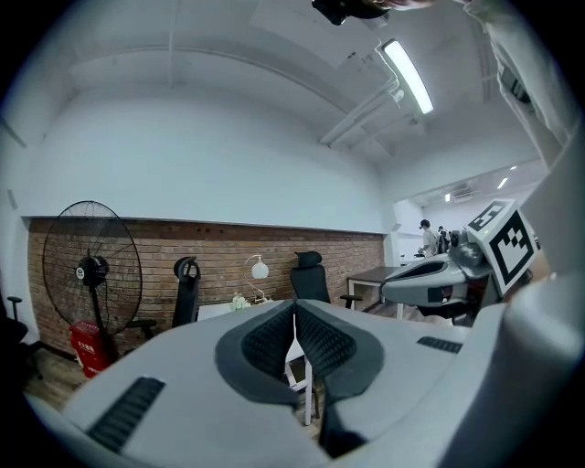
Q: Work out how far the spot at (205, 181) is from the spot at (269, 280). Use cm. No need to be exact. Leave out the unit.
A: 107
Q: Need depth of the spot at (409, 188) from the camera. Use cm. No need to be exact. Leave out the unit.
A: 223
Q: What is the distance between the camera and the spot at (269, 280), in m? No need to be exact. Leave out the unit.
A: 1.31
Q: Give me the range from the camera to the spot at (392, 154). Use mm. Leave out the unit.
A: 2406
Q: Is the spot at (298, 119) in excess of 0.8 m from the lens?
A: yes
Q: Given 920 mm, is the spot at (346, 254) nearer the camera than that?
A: no
